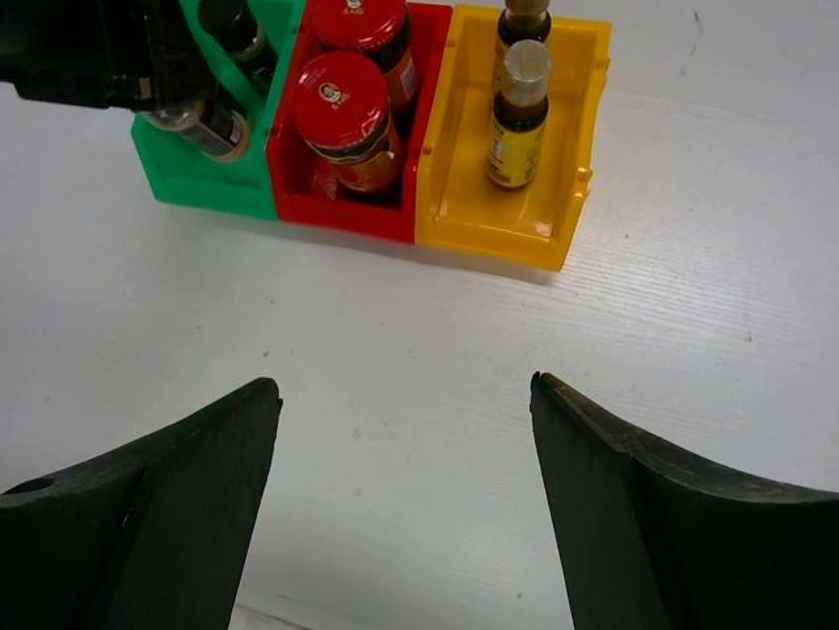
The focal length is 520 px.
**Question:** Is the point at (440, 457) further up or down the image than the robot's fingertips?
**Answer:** down

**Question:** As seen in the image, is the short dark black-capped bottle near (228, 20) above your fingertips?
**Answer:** yes

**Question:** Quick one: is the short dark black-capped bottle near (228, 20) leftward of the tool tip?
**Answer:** yes

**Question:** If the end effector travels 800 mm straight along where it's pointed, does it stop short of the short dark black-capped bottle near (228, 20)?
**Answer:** no

